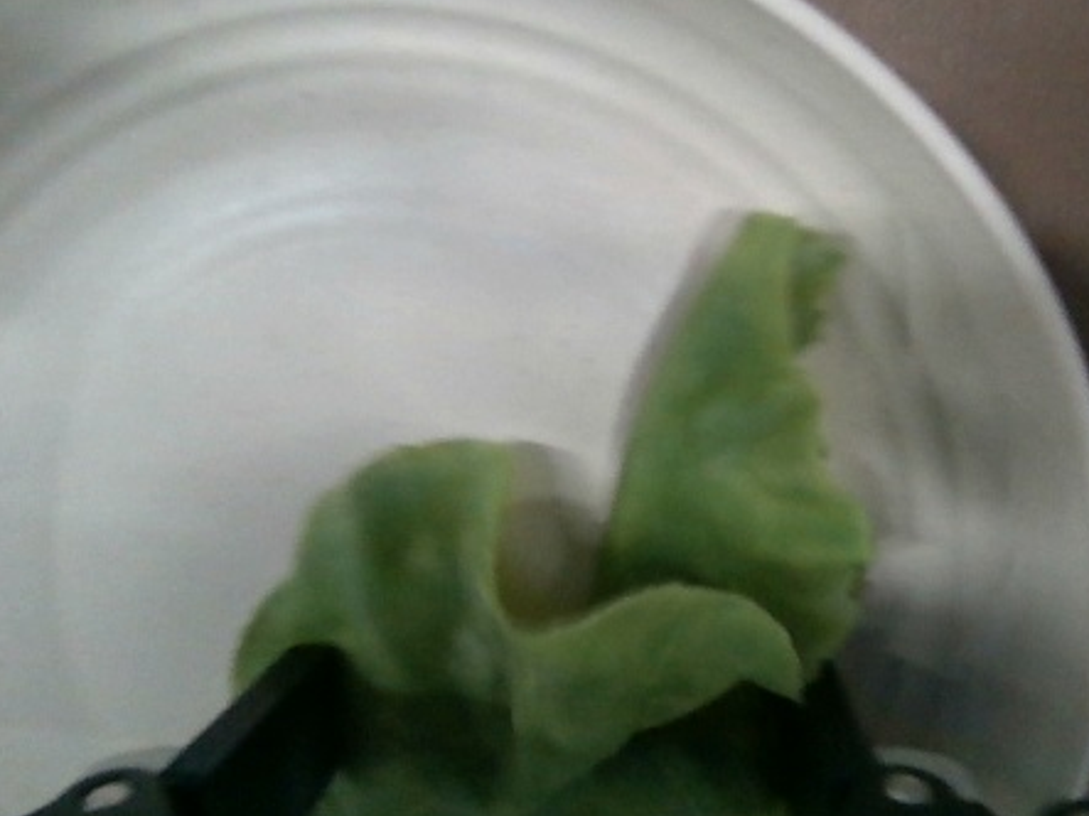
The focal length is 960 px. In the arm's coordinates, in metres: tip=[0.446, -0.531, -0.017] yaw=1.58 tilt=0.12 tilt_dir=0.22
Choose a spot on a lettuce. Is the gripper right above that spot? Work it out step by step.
Lettuce: at (556, 765)
Where the gripper would land: (557, 705)
Offset right in the image ≈ 0.001 m
Offset up in the image ≈ 0.016 m (measured parallel to the ground, though from here the point appears below the landing spot)
Image right, in the arm's axes = (cos(yaw), sin(yaw)) = (cos(1.58), sin(1.58)) = (-0.009, 1.000)
Image up, in the arm's axes = (-sin(yaw), cos(yaw)) = (-1.000, -0.009)
Move = offset right · image right + offset up · image up = 0.001 · (-0.009, 1.000) + 0.016 · (-1.000, -0.009) = (-0.016, 0.001) m
Target = tip + move = (0.446, -0.531) + (-0.016, 0.001) = (0.430, -0.530) m
Distance to move = √((-0.016)² + 0.001²) = 0.016 m
Lined up (within 0.02 m)? 0.016 < 0.02, so yes
